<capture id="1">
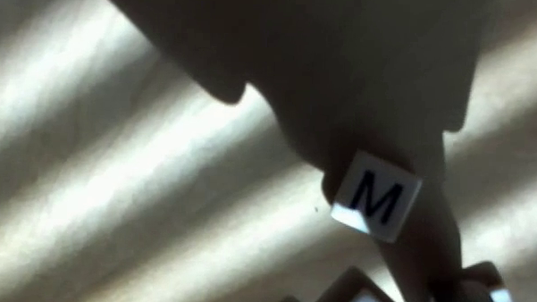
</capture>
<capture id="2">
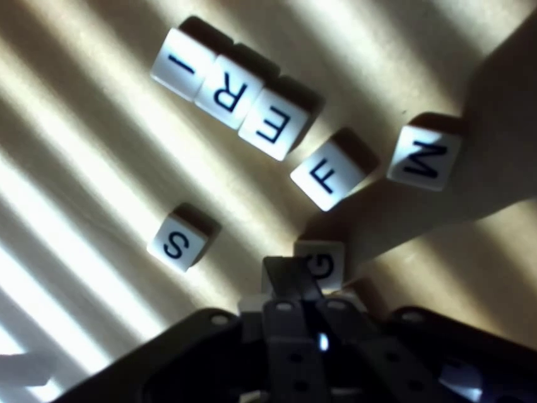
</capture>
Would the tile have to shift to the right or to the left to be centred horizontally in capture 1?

left

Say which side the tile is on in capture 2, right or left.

left

